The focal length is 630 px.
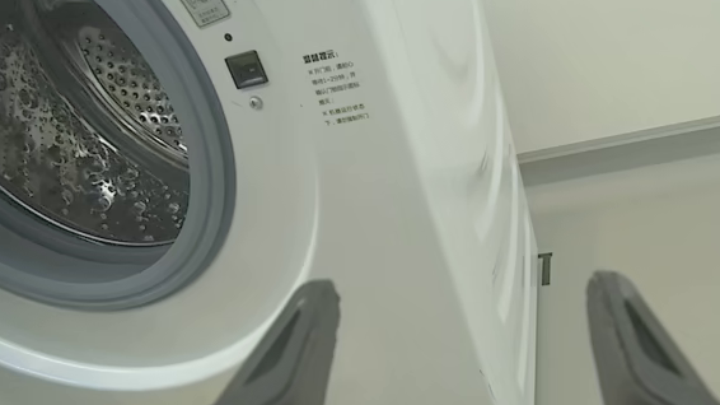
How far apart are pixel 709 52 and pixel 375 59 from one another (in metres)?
0.775

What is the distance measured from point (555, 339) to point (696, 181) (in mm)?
417

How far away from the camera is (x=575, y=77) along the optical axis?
99.0cm

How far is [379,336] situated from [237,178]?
0.162 metres

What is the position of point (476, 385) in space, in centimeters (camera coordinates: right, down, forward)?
(9.5, 14.9, 50.6)

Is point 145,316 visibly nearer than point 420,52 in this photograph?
No

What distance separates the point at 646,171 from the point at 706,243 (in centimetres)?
24.9

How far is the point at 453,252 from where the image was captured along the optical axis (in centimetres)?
45.0

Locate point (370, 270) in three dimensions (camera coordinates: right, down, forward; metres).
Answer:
(0.009, 0.050, 0.467)

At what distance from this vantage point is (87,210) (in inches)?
25.76

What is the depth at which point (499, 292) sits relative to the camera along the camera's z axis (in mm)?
598

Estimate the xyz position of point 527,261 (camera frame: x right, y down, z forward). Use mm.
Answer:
(218, 77, 804)

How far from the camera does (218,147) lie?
18.17 inches

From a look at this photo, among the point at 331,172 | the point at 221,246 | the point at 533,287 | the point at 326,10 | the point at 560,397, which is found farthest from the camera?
the point at 533,287

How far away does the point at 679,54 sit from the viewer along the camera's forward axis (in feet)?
3.060

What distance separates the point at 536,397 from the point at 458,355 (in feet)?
0.907

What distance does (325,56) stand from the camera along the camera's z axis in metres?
0.388

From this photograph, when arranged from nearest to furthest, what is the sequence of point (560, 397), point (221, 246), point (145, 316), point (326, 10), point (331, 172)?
1. point (326, 10)
2. point (331, 172)
3. point (221, 246)
4. point (145, 316)
5. point (560, 397)

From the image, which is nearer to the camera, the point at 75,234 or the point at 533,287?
the point at 75,234

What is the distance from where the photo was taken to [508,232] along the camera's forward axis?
691mm

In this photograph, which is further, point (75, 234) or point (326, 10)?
point (75, 234)

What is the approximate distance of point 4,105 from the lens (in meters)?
0.675

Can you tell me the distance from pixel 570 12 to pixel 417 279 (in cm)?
65.8
